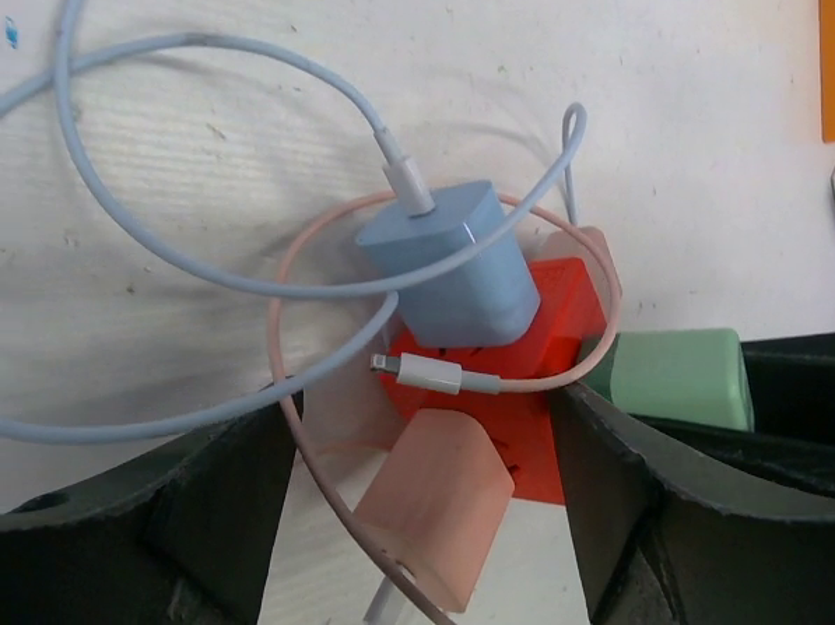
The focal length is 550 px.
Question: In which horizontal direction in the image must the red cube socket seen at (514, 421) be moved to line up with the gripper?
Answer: Left.

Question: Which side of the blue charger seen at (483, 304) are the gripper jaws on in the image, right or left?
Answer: Left.

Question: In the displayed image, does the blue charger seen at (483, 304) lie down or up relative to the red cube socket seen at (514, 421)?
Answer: Up.

